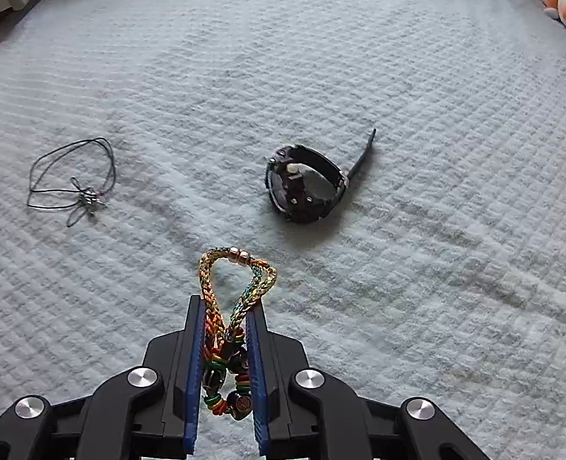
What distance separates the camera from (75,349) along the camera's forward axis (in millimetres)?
252

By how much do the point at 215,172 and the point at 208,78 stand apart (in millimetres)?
157

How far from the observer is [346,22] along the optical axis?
0.490m

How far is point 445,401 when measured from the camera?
0.232 m

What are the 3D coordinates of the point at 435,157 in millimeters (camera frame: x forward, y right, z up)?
(347, 161, 74)

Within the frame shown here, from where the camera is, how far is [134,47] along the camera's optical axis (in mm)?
480

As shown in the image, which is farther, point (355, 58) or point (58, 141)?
point (355, 58)

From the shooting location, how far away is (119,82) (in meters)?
0.426

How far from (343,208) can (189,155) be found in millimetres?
163

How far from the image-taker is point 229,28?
486mm

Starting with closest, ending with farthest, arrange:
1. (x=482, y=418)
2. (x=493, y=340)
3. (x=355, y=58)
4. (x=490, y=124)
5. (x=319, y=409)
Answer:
1. (x=319, y=409)
2. (x=482, y=418)
3. (x=493, y=340)
4. (x=490, y=124)
5. (x=355, y=58)

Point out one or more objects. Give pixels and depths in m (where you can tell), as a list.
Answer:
- black wristwatch (303, 184): 0.289 m
- black cord necklace (72, 181)
- braided multicoloured bracelet (235, 281)

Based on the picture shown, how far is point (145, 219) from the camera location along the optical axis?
12.47 inches

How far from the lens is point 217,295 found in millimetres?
276

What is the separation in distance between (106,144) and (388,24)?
45.6 centimetres

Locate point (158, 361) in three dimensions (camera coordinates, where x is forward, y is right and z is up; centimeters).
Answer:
(8.3, -3.0, -3.4)

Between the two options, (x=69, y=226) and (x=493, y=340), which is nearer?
(x=493, y=340)

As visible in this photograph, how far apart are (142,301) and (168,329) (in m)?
0.037
